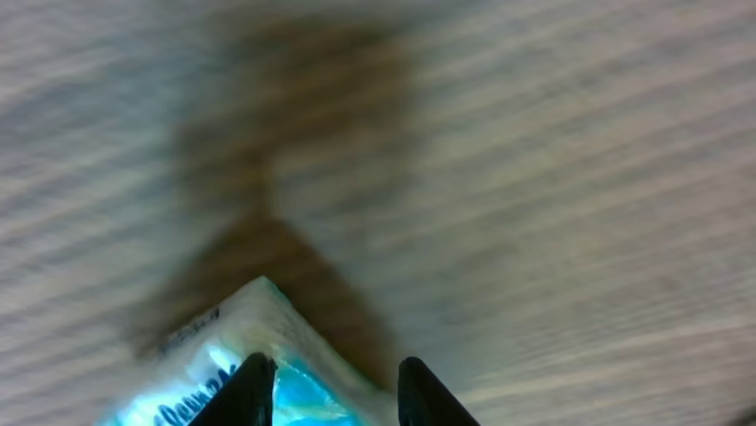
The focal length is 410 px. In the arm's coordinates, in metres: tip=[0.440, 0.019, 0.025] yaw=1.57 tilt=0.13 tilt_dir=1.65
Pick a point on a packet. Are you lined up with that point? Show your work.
Packet: pixel (332, 411)
Where the gripper would land: (333, 304)
Offset right in the picture: about -0.002 m
Offset up in the picture: about -0.018 m
Picture right, in the arm's axes = (cos(yaw), sin(yaw)) = (cos(1.57), sin(1.57)) = (0.001, 1.000)
Picture up, in the arm's axes = (-sin(yaw), cos(yaw)) = (-1.000, 0.001)
Move = offset right * picture right + offset up * picture up = -0.002 * (0.001, 1.000) + (-0.018) * (-1.000, 0.001) = (0.018, -0.002) m
New position = tip + move = (0.440, 0.019) + (0.018, -0.002) = (0.458, 0.017) m
Distance to move = sqrt(0.018^2 + (-0.002)^2) = 0.018 m
Lined up (within 0.02 m)? 0.018 < 0.02, so yes
